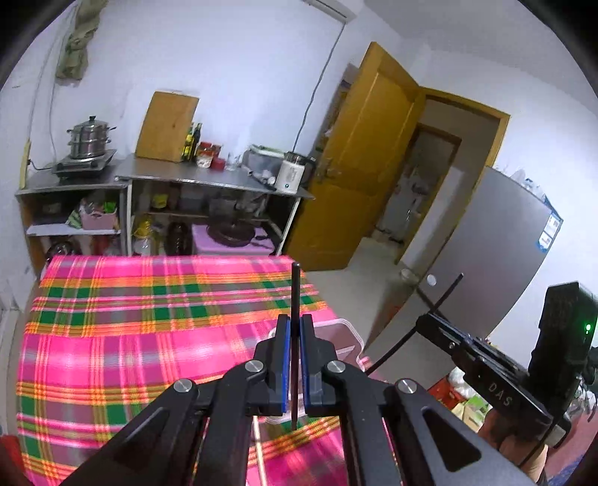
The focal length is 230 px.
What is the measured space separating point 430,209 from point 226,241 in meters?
2.59

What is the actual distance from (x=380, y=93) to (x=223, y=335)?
5.735 ft

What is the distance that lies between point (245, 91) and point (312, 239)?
124.7 centimetres

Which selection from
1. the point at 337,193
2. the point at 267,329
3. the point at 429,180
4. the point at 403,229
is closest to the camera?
the point at 267,329

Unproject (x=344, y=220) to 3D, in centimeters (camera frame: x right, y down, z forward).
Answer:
(40.9, -34.8, 191.0)

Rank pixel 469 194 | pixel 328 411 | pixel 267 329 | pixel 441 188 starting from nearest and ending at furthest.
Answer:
1. pixel 328 411
2. pixel 267 329
3. pixel 469 194
4. pixel 441 188

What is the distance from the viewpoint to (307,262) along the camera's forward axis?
6.484ft

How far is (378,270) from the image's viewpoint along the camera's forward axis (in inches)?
105.60

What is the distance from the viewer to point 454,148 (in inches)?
85.45

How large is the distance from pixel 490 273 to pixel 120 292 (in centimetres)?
134.9

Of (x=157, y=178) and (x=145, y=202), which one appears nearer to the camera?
(x=157, y=178)

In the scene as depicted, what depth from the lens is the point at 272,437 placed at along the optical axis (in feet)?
0.94

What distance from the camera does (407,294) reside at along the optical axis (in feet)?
7.96

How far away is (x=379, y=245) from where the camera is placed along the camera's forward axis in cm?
345.4

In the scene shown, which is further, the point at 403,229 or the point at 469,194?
the point at 403,229

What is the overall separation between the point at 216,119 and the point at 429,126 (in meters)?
2.81

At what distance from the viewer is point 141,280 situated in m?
0.45

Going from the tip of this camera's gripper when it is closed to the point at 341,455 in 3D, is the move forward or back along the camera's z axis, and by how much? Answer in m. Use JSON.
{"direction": "forward", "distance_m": 0.155}

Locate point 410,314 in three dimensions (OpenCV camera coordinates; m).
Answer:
(0.645, 0.300, 1.165)

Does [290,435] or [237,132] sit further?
[237,132]

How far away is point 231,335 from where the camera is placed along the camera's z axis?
43.2cm

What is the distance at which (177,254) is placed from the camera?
1.51 metres

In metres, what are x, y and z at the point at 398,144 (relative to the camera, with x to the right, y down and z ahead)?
(0.877, -1.008, 1.644)

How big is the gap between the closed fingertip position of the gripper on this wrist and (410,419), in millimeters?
91

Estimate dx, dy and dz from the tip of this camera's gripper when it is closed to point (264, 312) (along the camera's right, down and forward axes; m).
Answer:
(-0.074, 0.084, 0.393)

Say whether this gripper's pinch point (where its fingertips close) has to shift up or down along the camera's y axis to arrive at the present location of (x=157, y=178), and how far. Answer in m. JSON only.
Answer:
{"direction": "up", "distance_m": 0.441}

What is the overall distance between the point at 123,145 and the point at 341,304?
6.702 feet
